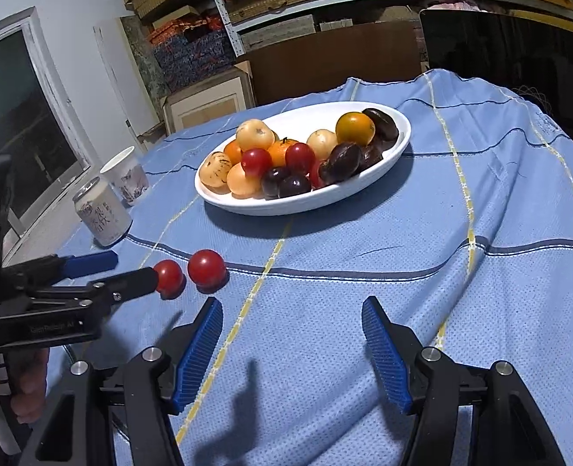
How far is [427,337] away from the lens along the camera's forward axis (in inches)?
4.66

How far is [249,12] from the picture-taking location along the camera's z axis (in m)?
0.986

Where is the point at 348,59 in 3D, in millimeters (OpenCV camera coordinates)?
(281, -799, 1021)

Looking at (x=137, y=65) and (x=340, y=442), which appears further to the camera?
(x=137, y=65)

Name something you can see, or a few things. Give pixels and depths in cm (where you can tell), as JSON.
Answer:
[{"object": "dark window", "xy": [0, 132]}, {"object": "blue cloth", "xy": [509, 215], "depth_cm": 16.0}, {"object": "black panel", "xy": [505, 53]}, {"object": "brown board", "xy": [335, 62], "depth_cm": 105.3}]

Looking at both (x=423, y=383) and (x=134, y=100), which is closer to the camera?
(x=423, y=383)

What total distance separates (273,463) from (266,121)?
1.354 ft

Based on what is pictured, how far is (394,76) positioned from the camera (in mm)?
999

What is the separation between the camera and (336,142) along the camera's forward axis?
248mm

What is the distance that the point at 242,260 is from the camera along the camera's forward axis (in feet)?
0.740

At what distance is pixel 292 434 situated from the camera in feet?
0.332

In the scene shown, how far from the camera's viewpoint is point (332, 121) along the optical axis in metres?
0.364

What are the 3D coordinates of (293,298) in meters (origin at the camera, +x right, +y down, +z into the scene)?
(0.005, 0.045, 0.182)

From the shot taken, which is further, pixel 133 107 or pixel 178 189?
pixel 133 107

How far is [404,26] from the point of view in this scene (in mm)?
827

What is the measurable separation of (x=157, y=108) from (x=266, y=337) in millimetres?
1756

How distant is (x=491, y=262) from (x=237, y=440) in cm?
19.6

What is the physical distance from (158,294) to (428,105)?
452mm
